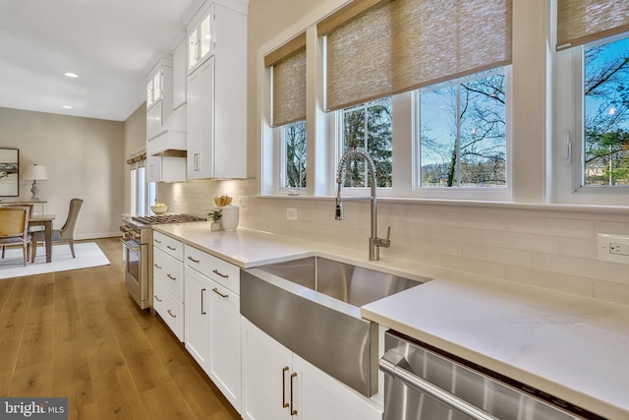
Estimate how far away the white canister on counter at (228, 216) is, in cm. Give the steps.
Endpoints: (230, 205), (230, 231)
Actual size ~ 21.9 cm
Size in the image = 231 - 205 = 26 px
Focal length ~ 320 px
Depth = focal length * actual size / size in the image = 320 * 21.9 / 26 = 269.5 cm
